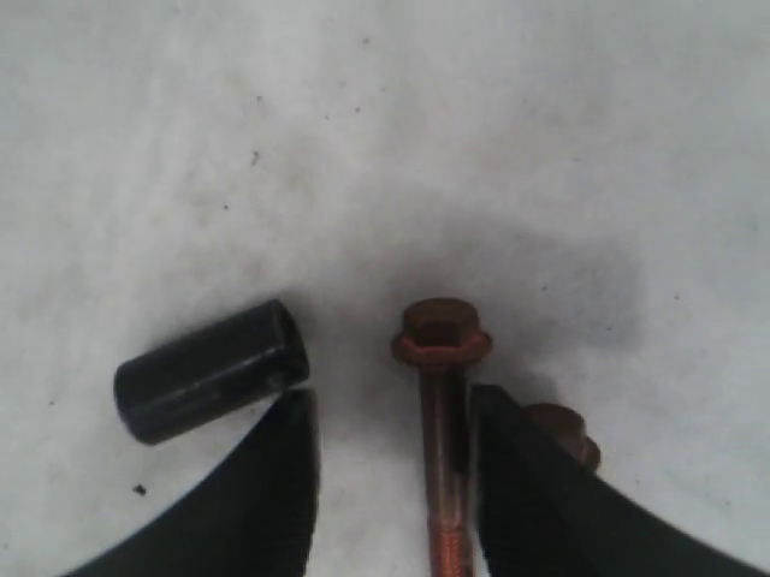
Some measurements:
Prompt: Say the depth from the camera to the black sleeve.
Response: The black sleeve sits about 0.110 m away.

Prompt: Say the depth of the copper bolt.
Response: The copper bolt sits about 0.118 m away.

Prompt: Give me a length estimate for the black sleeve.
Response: 0.035 m, roughly.

